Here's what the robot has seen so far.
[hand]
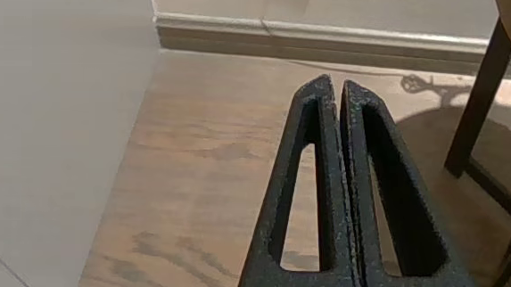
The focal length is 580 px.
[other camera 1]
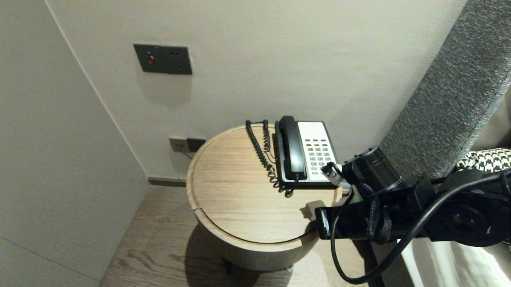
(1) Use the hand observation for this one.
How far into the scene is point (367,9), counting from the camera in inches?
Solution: 37.1
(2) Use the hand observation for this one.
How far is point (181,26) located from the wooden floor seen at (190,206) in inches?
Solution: 13.3
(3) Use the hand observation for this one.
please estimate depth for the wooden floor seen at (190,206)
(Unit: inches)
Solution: 35.2
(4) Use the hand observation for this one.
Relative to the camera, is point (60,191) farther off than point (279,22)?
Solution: no
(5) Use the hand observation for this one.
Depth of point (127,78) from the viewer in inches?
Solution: 38.0
